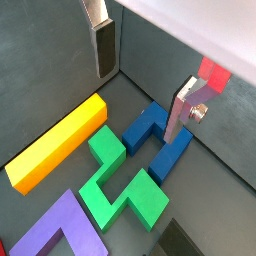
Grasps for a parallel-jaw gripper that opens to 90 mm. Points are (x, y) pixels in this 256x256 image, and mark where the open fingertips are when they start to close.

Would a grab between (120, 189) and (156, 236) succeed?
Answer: Yes

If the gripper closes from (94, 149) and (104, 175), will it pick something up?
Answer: No

